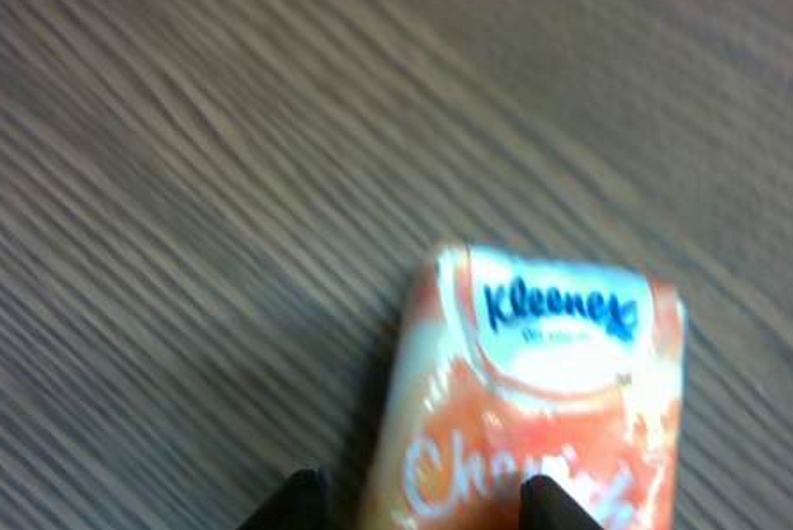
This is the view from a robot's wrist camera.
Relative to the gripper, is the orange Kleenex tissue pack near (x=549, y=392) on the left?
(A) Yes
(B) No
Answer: B
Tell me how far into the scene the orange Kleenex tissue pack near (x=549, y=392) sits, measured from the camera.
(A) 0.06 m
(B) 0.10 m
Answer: B
